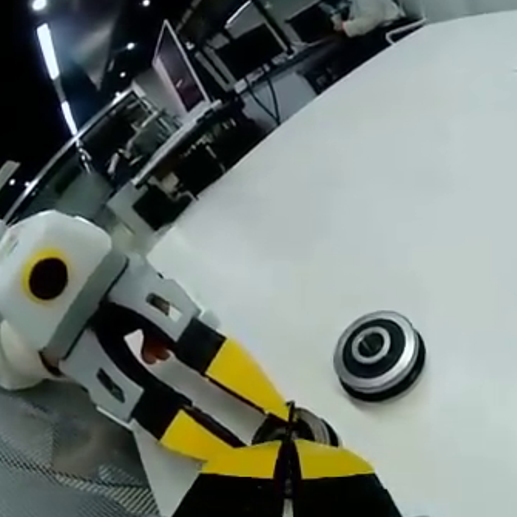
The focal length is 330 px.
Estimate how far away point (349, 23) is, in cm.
151.8
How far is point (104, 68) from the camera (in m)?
0.655
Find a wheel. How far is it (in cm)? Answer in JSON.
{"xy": [380, 354], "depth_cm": 13.6}
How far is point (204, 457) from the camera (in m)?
0.128
